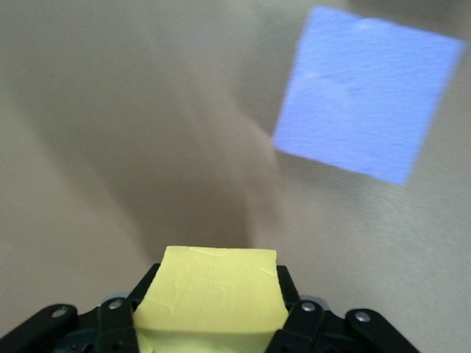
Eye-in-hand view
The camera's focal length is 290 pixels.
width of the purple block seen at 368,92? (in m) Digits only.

0.059

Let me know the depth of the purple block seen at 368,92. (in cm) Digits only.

11.3

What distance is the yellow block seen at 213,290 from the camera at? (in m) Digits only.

0.127

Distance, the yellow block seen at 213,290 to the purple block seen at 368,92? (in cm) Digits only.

10.7

